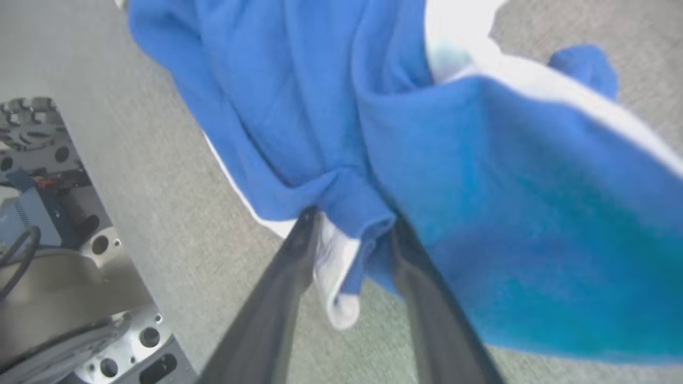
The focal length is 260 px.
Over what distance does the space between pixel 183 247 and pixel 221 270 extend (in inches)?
0.94

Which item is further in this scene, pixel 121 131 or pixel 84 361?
pixel 84 361

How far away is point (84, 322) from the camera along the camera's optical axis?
0.249m

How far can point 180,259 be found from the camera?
13.7 cm

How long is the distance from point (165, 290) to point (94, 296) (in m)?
0.216

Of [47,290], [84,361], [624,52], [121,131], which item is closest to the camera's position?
[624,52]

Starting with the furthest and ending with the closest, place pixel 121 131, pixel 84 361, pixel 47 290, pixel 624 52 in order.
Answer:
pixel 84 361 → pixel 47 290 → pixel 121 131 → pixel 624 52

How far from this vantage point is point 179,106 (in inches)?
5.72

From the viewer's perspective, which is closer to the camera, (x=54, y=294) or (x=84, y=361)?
(x=54, y=294)

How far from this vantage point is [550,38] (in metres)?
0.121

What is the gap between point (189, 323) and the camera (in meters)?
0.134

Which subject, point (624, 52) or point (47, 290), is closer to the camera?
point (624, 52)

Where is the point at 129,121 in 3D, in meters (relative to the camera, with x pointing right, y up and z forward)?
(-0.120, 0.038, 0.148)

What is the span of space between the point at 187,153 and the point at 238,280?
73 mm

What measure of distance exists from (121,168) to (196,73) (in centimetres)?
6.8

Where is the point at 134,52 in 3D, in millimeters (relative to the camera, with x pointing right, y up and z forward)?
(-120, 80, 150)

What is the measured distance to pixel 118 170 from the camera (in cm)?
14.5

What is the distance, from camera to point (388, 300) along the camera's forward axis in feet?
0.383

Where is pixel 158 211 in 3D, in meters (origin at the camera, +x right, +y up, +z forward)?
(-0.098, -0.012, 0.140)

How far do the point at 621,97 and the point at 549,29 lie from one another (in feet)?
0.151

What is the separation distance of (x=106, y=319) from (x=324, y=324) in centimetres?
29.4

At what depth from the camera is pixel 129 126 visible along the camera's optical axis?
0.147 m

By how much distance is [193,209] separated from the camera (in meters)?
0.139
